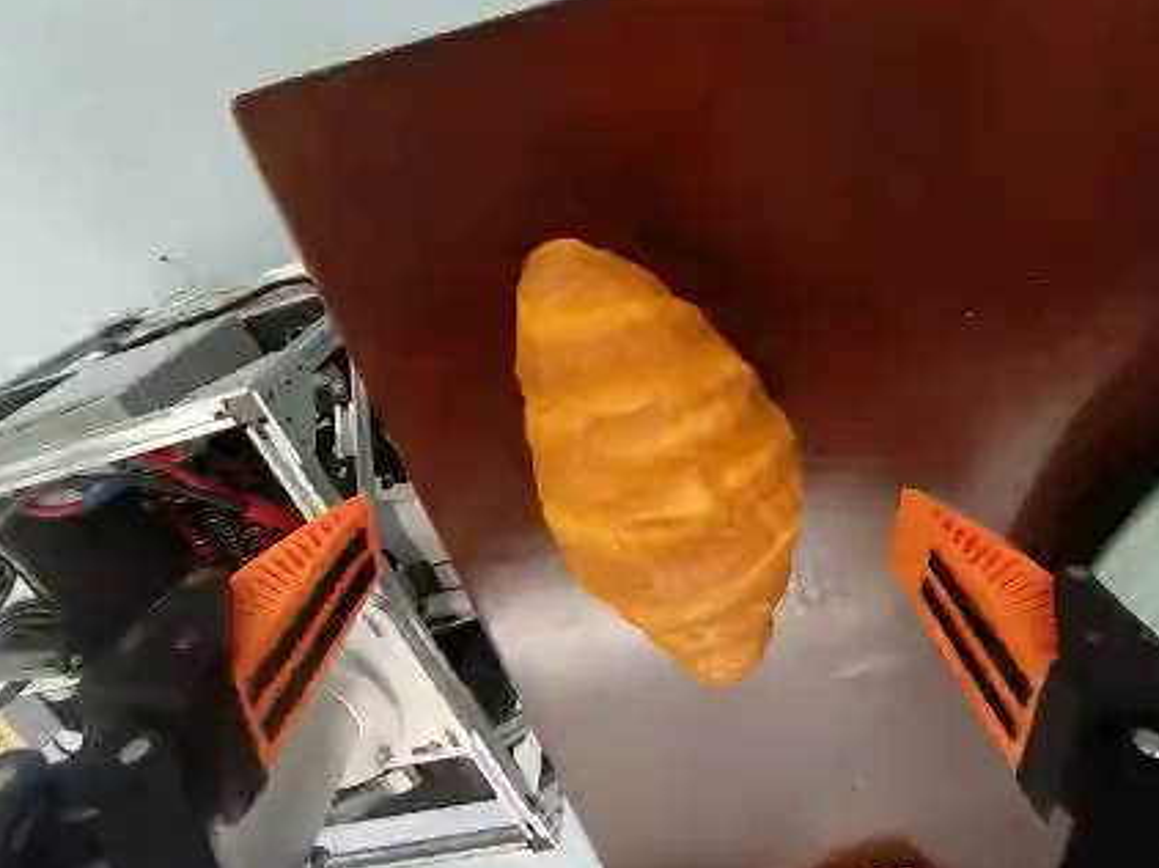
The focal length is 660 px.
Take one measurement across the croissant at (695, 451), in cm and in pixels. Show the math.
Physical span ~ 6.7 cm
Edge pixels: (536, 483), (792, 432)
Apparent span = sqrt((792 - 536)**2 + (483 - 432)**2) = 261 px
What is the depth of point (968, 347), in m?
0.184
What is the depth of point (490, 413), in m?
0.194
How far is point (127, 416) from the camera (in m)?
0.488
